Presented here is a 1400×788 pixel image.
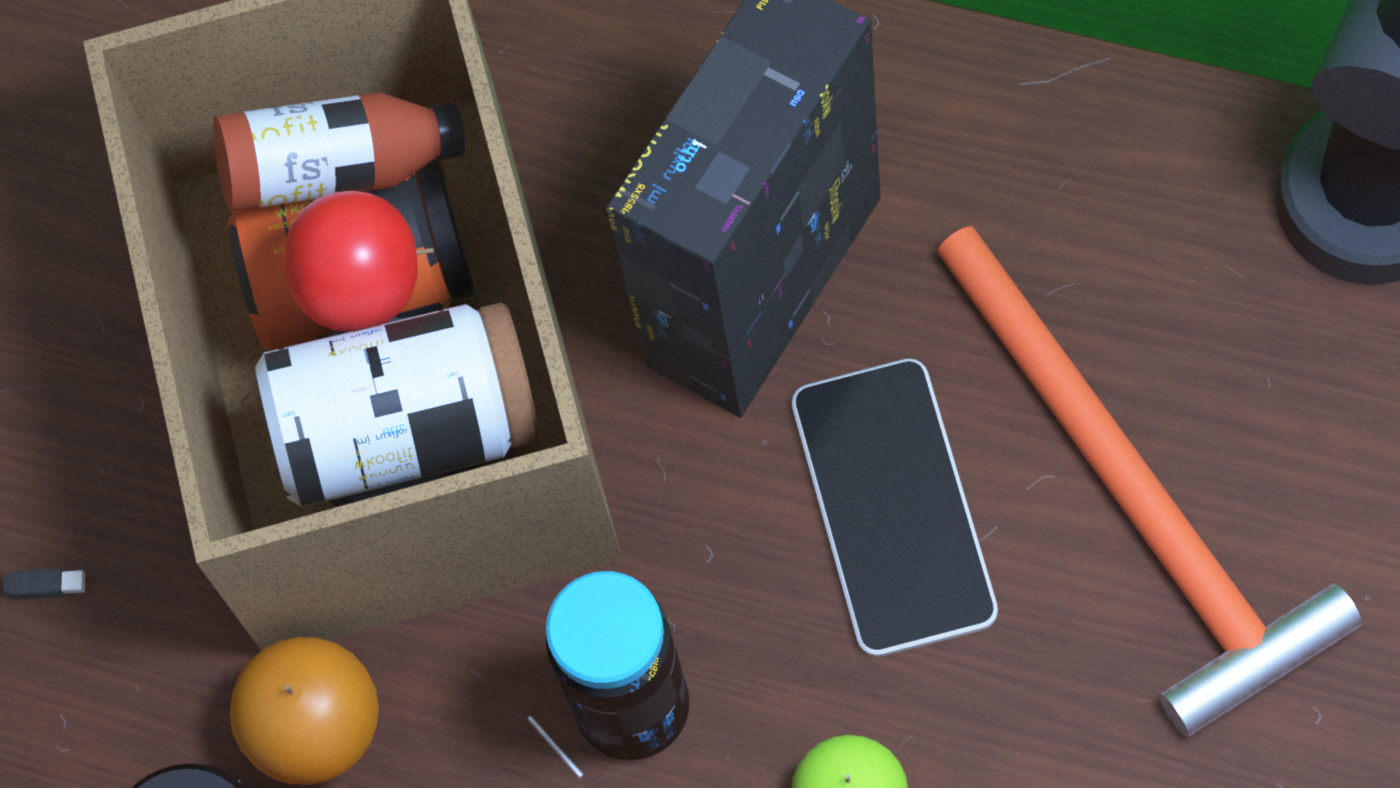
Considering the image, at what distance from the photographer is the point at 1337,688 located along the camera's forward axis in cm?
165.6

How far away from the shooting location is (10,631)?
172.3cm

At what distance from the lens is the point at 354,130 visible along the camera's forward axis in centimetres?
166.4

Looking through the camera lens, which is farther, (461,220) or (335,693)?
(461,220)

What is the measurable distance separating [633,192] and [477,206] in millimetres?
259

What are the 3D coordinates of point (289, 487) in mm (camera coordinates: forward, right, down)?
(1590, -208, 47)

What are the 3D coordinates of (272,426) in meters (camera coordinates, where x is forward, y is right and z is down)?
(1.577, -0.214, 0.016)

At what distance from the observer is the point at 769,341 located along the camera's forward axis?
1.707 m

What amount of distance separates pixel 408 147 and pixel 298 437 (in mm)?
189

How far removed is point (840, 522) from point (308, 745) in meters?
0.310

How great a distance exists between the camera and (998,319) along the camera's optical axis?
1.720 m

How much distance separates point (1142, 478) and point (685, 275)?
28.6cm

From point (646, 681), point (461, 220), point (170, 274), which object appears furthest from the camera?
point (461, 220)

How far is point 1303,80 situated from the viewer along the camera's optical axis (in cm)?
214.4

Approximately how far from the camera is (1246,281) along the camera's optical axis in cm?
174.1

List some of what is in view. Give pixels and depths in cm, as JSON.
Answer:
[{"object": "hammer", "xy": [1152, 511], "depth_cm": 167.1}]

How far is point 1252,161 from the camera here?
1766 millimetres
